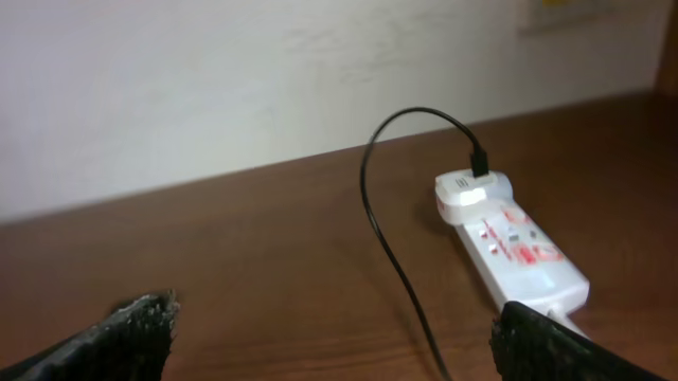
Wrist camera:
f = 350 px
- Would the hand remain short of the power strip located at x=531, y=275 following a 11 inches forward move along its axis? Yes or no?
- No
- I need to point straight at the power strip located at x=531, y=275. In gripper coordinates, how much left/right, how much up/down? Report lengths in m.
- Right: 0.153 meters and down: 0.103 meters
